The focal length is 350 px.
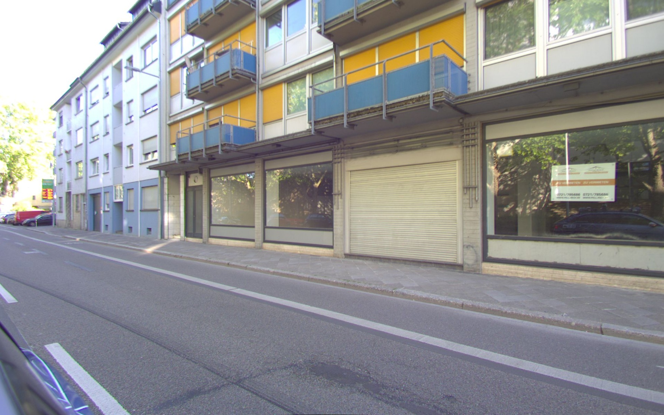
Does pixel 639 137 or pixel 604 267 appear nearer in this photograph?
pixel 604 267

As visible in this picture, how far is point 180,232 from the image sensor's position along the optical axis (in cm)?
1888

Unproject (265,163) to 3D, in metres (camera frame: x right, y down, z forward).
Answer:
(-2.30, -1.58, 13.03)

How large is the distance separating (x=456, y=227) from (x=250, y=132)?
8284 millimetres

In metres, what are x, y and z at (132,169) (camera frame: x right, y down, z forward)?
(-12.28, -2.29, 21.83)

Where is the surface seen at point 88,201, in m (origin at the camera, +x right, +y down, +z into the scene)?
(-19.87, -0.38, 28.77)

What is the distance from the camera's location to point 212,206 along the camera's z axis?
16.0 m

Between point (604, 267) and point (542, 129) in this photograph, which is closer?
point (604, 267)

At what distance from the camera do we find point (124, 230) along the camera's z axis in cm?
2285

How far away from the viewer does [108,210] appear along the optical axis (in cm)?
2569

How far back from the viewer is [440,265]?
8428 mm

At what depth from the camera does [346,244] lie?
1040cm

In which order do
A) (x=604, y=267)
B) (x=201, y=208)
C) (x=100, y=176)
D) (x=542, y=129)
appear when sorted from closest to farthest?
(x=604, y=267), (x=542, y=129), (x=201, y=208), (x=100, y=176)

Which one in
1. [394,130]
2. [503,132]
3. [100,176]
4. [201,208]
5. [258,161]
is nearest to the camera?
[503,132]

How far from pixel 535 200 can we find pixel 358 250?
21.8ft

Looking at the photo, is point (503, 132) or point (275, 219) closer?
point (503, 132)

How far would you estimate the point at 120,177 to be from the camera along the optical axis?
2358 cm

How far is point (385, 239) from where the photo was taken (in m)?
9.55

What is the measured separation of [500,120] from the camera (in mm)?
7601

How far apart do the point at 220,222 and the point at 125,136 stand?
1191 centimetres

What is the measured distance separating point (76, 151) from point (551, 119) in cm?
3670

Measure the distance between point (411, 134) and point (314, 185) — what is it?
40.7 feet

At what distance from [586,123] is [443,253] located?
388 centimetres
